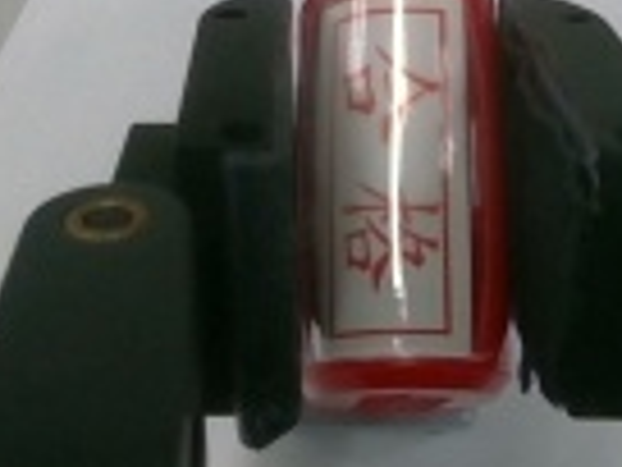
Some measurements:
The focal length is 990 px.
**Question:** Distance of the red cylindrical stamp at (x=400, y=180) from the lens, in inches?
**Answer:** 4.0 inches.

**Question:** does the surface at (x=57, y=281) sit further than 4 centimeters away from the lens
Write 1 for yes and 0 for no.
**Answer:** 1

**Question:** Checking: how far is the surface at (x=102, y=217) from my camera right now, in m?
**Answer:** Depth: 0.082 meters.

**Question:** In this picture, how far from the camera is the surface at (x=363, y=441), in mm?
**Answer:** About 133 millimeters.

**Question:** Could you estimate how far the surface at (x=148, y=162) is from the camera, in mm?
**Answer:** I'd estimate 95 millimeters.

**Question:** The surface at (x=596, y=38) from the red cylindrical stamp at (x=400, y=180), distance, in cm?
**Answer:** Close to 2.5 centimeters.

